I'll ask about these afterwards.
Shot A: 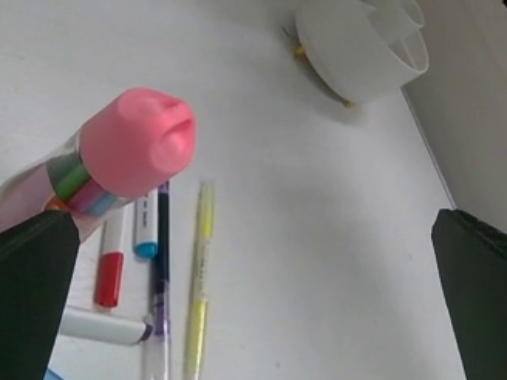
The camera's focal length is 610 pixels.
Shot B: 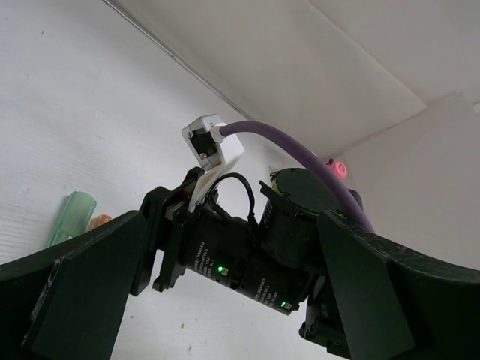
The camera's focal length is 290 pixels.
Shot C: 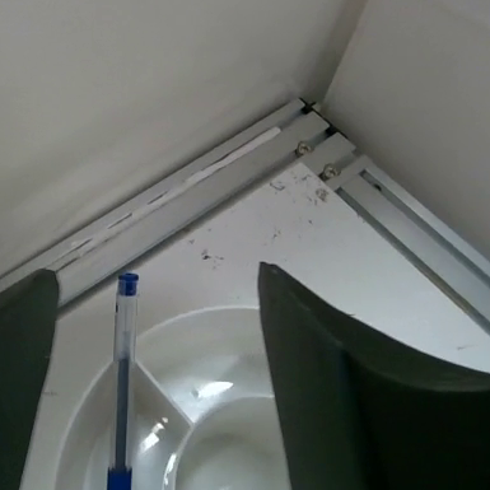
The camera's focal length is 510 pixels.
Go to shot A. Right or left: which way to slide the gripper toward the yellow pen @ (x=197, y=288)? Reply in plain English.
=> Left, that's it.
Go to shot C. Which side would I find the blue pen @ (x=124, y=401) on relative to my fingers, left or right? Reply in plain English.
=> Left for the blue pen @ (x=124, y=401).
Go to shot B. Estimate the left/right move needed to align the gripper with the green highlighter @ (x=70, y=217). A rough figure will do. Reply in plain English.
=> My estimate is 0.16 m left.
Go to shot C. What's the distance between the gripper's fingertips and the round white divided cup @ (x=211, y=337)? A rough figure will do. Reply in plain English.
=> 0.08 m, roughly.
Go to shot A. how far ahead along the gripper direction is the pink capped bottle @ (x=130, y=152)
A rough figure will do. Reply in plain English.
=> 0.07 m in the pointing direction.
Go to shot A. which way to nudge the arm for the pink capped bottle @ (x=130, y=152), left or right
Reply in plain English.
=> The pink capped bottle @ (x=130, y=152)? left.
